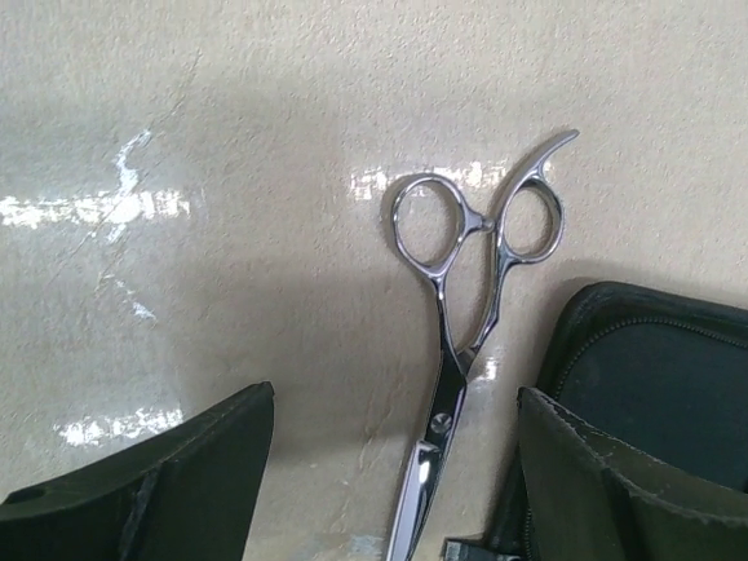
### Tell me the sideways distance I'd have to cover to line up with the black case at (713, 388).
11.0cm to the right.

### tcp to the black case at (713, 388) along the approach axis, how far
Roughly 1.5cm.

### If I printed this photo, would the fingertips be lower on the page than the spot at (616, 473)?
No.

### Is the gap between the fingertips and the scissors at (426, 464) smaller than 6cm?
Yes.

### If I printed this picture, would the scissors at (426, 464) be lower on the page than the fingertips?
Yes.

